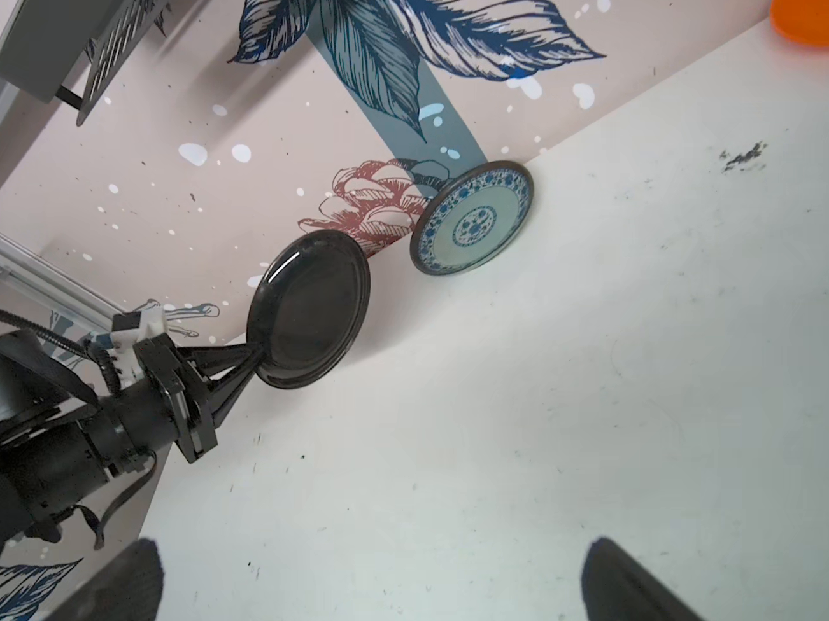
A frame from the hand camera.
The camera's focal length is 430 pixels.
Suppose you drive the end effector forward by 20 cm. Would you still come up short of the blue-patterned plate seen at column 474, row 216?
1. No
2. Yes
2.
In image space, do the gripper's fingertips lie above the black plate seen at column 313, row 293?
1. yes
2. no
2.
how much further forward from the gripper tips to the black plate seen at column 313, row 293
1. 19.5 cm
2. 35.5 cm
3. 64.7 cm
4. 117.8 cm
2.
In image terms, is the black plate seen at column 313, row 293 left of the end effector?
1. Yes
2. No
1.
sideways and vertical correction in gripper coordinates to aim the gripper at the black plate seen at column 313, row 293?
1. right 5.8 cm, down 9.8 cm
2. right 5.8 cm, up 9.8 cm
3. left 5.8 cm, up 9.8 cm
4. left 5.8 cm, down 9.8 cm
4.
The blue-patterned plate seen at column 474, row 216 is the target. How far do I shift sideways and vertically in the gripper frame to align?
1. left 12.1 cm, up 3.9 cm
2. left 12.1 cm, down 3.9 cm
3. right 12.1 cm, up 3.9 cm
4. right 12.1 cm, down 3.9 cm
4.
